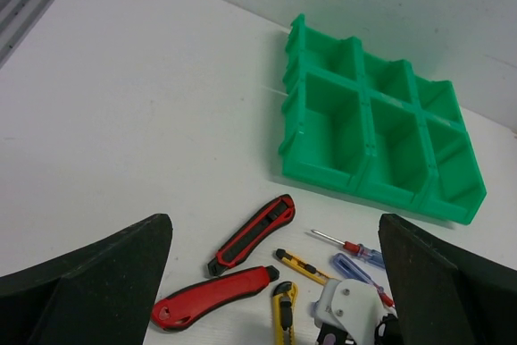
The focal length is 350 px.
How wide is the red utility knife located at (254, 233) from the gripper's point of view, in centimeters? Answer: 3.0 centimeters
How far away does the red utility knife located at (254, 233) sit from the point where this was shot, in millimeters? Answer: 441 millimeters
